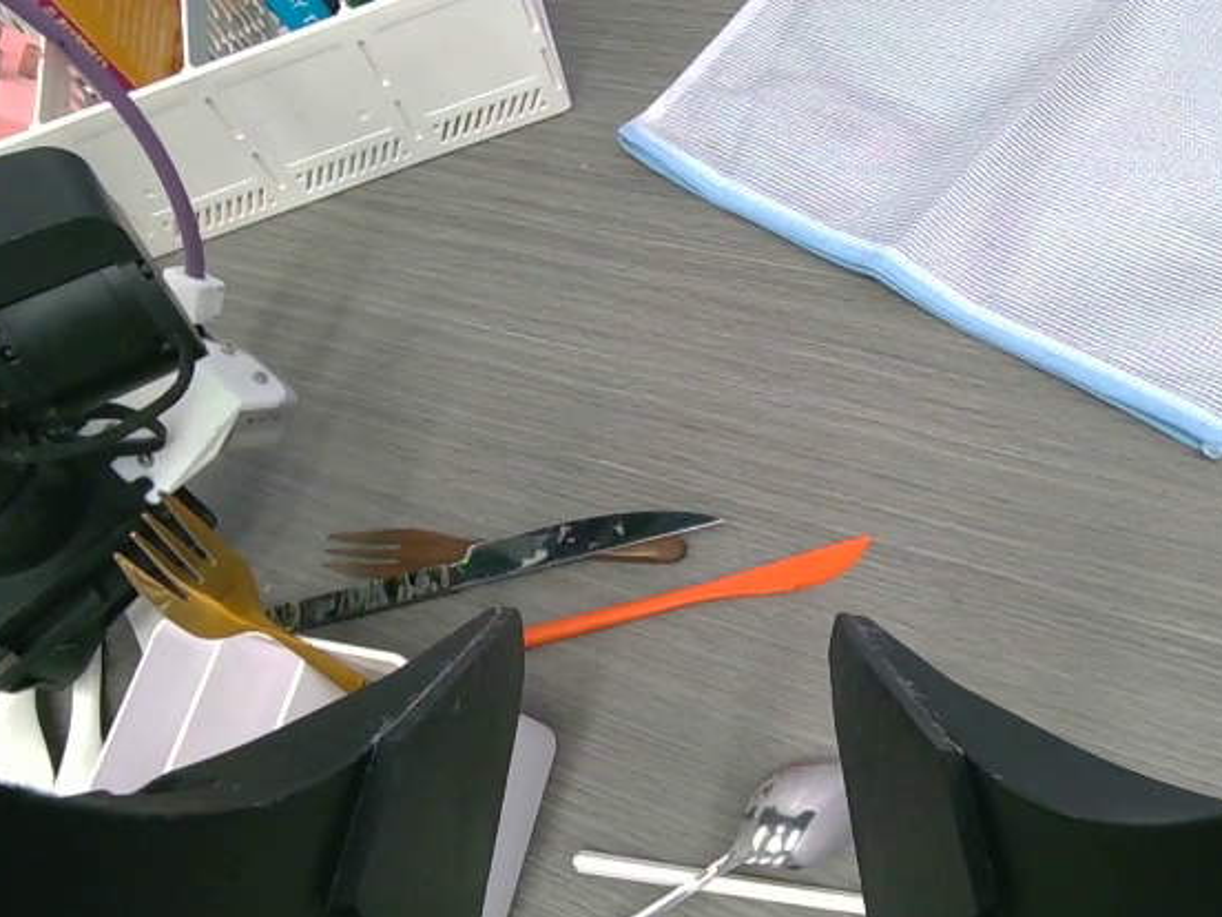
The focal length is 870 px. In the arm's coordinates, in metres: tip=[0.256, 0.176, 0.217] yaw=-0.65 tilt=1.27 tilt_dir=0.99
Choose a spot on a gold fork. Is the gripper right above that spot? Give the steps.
Gold fork: pixel (200, 585)
Going straight down, the gripper lands at: (784, 773)
Gap right in the picture ≈ -0.136 m
Gap up in the picture ≈ 0.031 m
Picture right, in the arm's axes = (cos(yaw), sin(yaw)) = (cos(-0.65), sin(-0.65)) = (0.796, -0.605)
Picture up, in the arm's axes = (-sin(yaw), cos(yaw)) = (0.605, 0.796)
Move = gap right · picture right + gap up · picture up = -0.136 · (0.796, -0.605) + 0.031 · (0.605, 0.796) = (-0.090, 0.107) m
Target = tip + move = (0.256, 0.176) + (-0.090, 0.107) = (0.166, 0.283) m
Distance to move = √((-0.090)² + 0.107²) = 0.140 m
Lined up (within 0.02 m)? 0.140 ≥ 0.02, so no
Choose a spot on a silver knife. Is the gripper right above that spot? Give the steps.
Silver knife: pixel (558, 543)
Going straight down, the gripper lands at: (784, 773)
Gap right in the picture ≈ -0.091 m
Gap up in the picture ≈ 0.095 m
Picture right, in the arm's axes = (cos(yaw), sin(yaw)) = (cos(-0.65), sin(-0.65)) = (0.796, -0.605)
Picture up, in the arm's axes = (-sin(yaw), cos(yaw)) = (0.605, 0.796)
Move = gap right · picture right + gap up · picture up = -0.091 · (0.796, -0.605) + 0.095 · (0.605, 0.796) = (-0.015, 0.131) m
Target = tip + move = (0.256, 0.176) + (-0.015, 0.131) = (0.241, 0.307) m
Distance to move = √((-0.015)² + 0.131²) = 0.132 m
Lined up (within 0.02 m)? 0.132 ≥ 0.02, so no
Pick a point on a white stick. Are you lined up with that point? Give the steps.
White stick: pixel (603, 864)
Going straight down, the gripper lands at: (784, 773)
Gap right in the picture ≈ -0.069 m
Gap up in the picture ≈ -0.033 m
Picture right, in the arm's axes = (cos(yaw), sin(yaw)) = (cos(-0.65), sin(-0.65)) = (0.796, -0.605)
Picture up, in the arm's axes = (-sin(yaw), cos(yaw)) = (0.605, 0.796)
Move = gap right · picture right + gap up · picture up = -0.069 · (0.796, -0.605) + (-0.033) · (0.605, 0.796) = (-0.075, 0.015) m
Target = tip + move = (0.256, 0.176) + (-0.075, 0.015) = (0.181, 0.191) m
Distance to move = √((-0.075)² + 0.015²) = 0.076 m
Lined up (within 0.02 m)? 0.076 ≥ 0.02, so no
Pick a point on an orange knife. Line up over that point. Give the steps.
Orange knife: pixel (804, 570)
Going straight down, the gripper lands at: (784, 773)
Gap right in the picture ≈ 0.012 m
Gap up in the picture ≈ 0.080 m
Picture right, in the arm's axes = (cos(yaw), sin(yaw)) = (cos(-0.65), sin(-0.65)) = (0.796, -0.605)
Picture up, in the arm's axes = (-sin(yaw), cos(yaw)) = (0.605, 0.796)
Move = gap right · picture right + gap up · picture up = 0.012 · (0.796, -0.605) + 0.080 · (0.605, 0.796) = (0.058, 0.056) m
Target = tip + move = (0.256, 0.176) + (0.058, 0.056) = (0.314, 0.232) m
Distance to move = √(0.058² + 0.056²) = 0.081 m
Lined up already (within 0.02 m)? 0.081 ≥ 0.02, so no
